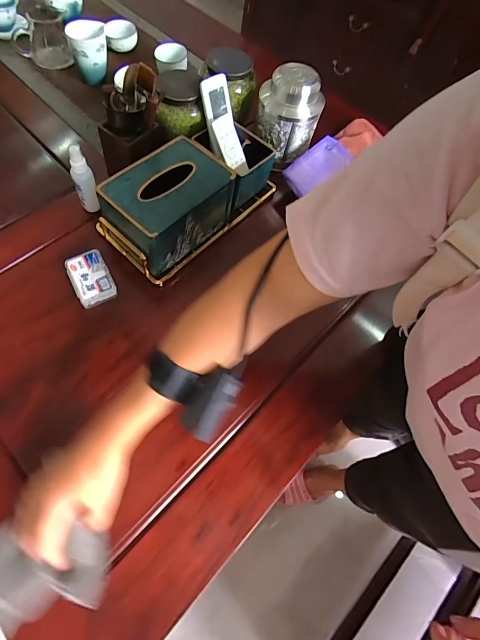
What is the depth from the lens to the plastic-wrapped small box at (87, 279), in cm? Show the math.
Edge pixels: (79, 254), (101, 303)
Physical size across the view ≈ 8.2 cm
Size in the image = sqrt((101 - 79)^2 + (303 - 254)^2) = 54 px
Focal length ≈ 370 px
Depth = focal length * physical size / size in the image = 370 * 8.2 / 54 = 56.2 cm
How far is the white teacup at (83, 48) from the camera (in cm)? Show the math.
Edge pixels: (83, 18), (90, 85)
Physical size across the view ≈ 14.3 cm
Size in the image = sqrt((90 - 83)^2 + (85 - 18)^2) = 67 px
Depth = focal length * physical size / size in the image = 370 * 14.3 / 67 = 79.0 cm
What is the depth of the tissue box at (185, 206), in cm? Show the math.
Edge pixels: (115, 248), (254, 134)
Physical size across the view ≈ 29.0 cm
Size in the image = sqrt((254 - 115)^2 + (248 - 134)^2) = 180 px
Depth = focal length * physical size / size in the image = 370 * 29.0 / 180 = 59.6 cm
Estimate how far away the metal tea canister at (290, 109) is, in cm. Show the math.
Edge pixels: (313, 67), (275, 169)
Physical size across the view ≈ 19.5 cm
Size in the image = sqrt((313 - 275)^2 + (169 - 67)^2) = 109 px
Depth = focal length * physical size / size in the image = 370 * 19.5 / 109 = 66.2 cm
